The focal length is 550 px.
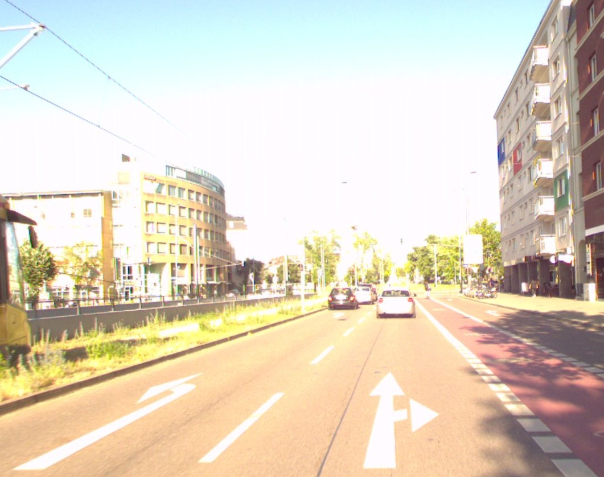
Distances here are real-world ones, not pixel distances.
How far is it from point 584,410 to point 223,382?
5337mm

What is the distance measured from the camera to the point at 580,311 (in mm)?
22914

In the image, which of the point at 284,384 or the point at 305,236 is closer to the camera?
the point at 284,384

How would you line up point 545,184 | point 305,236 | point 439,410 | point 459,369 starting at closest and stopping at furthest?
point 439,410, point 459,369, point 545,184, point 305,236

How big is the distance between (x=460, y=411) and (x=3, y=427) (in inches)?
198

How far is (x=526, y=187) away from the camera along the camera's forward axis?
47948 mm

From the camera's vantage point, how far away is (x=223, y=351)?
13060 millimetres

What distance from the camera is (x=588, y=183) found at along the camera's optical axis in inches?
1224

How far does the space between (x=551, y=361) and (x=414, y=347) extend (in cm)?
373

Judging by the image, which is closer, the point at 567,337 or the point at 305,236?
the point at 567,337

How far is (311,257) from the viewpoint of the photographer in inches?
1193

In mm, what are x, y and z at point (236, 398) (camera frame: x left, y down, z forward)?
(791, 2119, 7480)

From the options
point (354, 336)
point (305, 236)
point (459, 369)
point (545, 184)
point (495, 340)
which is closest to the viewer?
point (459, 369)

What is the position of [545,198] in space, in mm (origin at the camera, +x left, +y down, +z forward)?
(-19779, -3202, 41934)

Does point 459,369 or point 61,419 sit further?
point 459,369

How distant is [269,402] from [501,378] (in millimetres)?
3659

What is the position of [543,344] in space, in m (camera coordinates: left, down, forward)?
(-5.98, 2.55, 12.55)

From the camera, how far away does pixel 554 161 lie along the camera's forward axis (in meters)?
38.6

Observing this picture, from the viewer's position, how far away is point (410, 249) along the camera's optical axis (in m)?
65.2

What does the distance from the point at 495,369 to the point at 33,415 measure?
6733mm

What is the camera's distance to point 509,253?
57.4 metres

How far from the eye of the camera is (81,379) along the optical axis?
882 centimetres

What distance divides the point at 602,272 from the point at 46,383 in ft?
98.3
